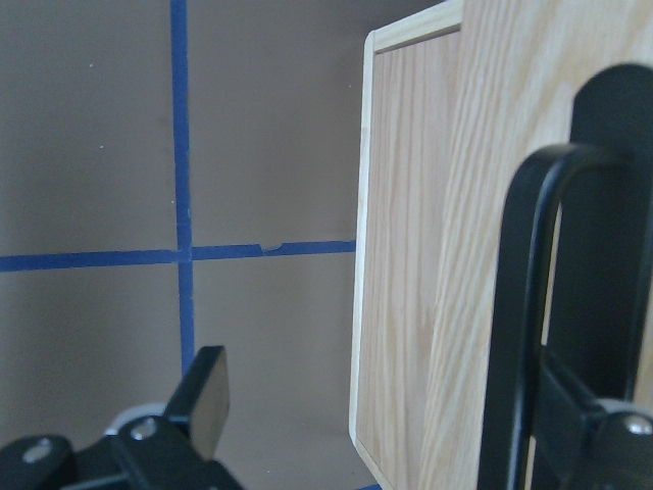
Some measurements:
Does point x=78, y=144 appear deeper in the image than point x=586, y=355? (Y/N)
Y
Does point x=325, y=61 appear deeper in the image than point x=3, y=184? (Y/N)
Y
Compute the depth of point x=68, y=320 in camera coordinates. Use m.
about 0.319 m
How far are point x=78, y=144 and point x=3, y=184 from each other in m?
about 0.049 m
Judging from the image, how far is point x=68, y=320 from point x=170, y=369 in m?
about 0.078 m
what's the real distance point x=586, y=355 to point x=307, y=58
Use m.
about 0.270 m
